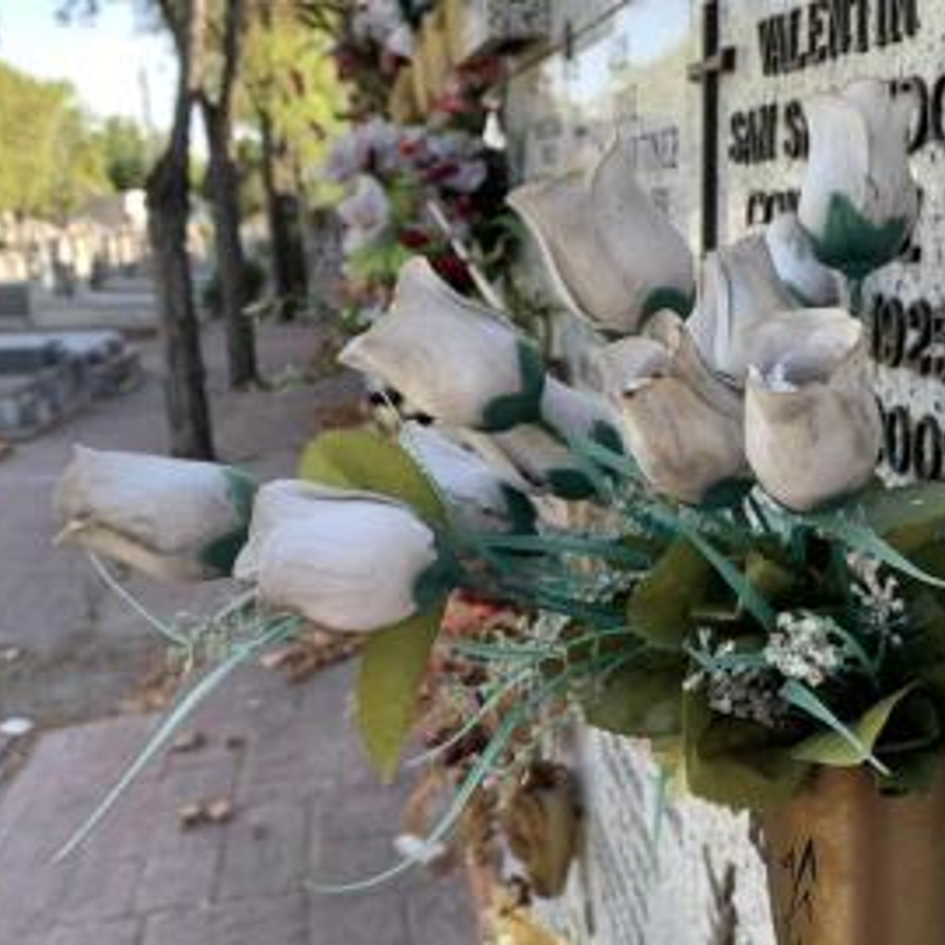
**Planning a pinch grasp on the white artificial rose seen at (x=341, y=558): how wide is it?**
approx. 4.8 centimeters

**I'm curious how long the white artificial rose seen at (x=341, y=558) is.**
approx. 7.4 centimeters

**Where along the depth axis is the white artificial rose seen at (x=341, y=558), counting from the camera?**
approx. 75.1 centimeters

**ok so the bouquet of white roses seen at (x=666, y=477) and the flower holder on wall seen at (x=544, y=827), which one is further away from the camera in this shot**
the flower holder on wall

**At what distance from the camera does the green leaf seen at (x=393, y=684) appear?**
approx. 81.9 centimeters

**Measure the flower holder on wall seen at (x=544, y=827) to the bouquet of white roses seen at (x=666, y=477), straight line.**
approx. 92.6 centimeters

